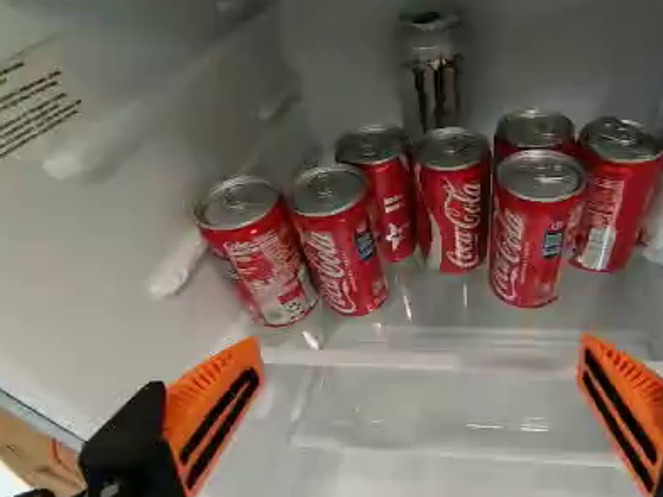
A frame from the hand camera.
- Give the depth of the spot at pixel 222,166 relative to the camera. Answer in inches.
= 12.8
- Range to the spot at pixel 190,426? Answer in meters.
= 0.139
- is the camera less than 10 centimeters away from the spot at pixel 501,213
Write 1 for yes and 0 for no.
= 0
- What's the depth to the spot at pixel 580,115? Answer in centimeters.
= 37.5
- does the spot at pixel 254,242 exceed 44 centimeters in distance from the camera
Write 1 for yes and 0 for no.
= 0
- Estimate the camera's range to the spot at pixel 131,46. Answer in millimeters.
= 247
